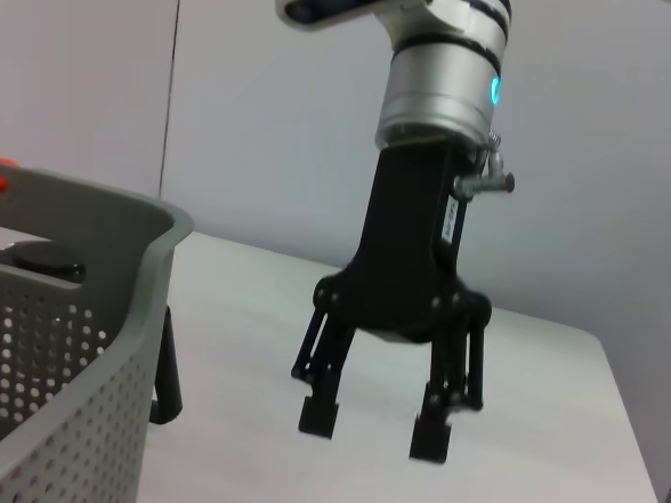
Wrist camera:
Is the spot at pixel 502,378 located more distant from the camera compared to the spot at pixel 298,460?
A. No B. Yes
B
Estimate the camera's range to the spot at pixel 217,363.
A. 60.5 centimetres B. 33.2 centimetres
A
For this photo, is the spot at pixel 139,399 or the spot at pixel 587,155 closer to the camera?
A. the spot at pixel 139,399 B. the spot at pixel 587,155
A
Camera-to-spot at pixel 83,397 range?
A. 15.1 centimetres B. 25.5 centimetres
B
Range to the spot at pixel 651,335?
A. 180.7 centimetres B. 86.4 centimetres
B
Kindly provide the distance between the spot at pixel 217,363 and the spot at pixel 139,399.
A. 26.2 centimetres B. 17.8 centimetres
A
